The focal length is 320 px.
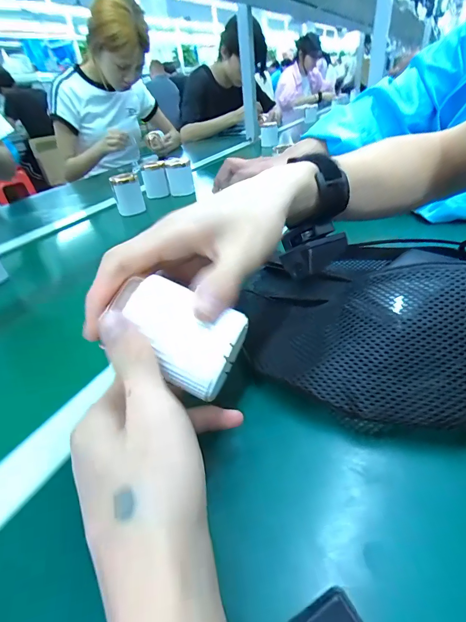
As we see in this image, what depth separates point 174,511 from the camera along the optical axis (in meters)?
0.12

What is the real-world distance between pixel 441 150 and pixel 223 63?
4.884 ft

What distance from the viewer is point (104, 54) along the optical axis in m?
0.92

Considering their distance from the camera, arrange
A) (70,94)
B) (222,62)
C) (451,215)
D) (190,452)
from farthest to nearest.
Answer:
(222,62) → (70,94) → (451,215) → (190,452)

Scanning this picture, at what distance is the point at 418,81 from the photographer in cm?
54.7

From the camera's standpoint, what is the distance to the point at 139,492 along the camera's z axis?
0.13 meters

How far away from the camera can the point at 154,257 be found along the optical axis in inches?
7.48

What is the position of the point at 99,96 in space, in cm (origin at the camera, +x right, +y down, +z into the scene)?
(-43.8, -70.2, 104.7)

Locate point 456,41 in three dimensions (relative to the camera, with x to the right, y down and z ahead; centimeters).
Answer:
(36.3, -43.7, 51.9)

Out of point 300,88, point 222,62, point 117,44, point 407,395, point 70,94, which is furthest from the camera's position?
point 300,88

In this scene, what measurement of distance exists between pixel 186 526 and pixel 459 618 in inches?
6.31

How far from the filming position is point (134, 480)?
0.13 m

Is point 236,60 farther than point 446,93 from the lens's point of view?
Yes

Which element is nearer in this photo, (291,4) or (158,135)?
(158,135)

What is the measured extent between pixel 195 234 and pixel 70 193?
0.94 metres

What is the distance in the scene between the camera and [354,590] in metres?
0.18

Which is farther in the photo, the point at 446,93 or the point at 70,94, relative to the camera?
the point at 70,94

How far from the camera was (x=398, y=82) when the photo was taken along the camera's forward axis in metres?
0.56

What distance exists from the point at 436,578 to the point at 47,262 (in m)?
0.91

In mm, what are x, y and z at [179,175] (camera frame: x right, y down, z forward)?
(-122, -310, 734)

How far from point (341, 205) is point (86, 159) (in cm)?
114.1

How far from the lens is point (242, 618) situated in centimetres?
15.9

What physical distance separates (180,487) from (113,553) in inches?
1.25
